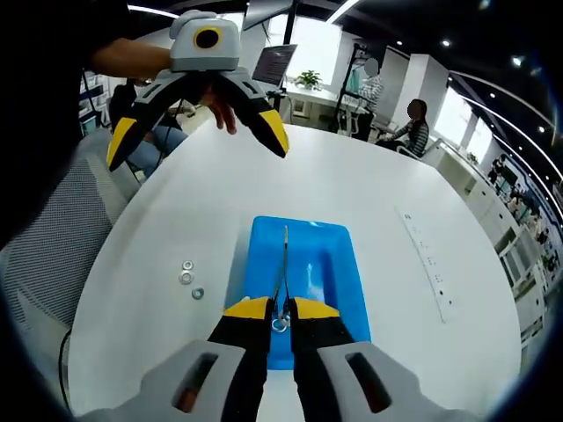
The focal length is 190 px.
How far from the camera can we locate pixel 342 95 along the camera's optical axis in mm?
1486

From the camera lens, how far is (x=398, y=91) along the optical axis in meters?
2.871

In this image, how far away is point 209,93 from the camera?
183 millimetres

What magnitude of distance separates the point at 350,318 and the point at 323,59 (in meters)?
4.421

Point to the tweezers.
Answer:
[283,264]

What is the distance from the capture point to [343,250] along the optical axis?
228 millimetres

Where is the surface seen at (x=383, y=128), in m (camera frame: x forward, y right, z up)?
(2.808, 1.879, 1.596)

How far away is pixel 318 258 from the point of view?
0.839 feet

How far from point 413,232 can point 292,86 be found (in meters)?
2.855

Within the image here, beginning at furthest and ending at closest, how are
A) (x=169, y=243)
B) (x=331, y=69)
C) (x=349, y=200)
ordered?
(x=331, y=69) > (x=349, y=200) > (x=169, y=243)

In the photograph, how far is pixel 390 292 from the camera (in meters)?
0.229

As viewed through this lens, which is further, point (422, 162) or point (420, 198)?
point (422, 162)

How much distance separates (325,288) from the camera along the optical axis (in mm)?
222

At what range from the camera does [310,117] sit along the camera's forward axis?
8.249 ft

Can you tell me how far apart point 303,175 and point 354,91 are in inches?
63.25

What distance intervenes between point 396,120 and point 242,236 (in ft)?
14.201

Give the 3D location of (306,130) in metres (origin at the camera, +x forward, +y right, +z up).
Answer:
(0.670, 0.093, 0.329)
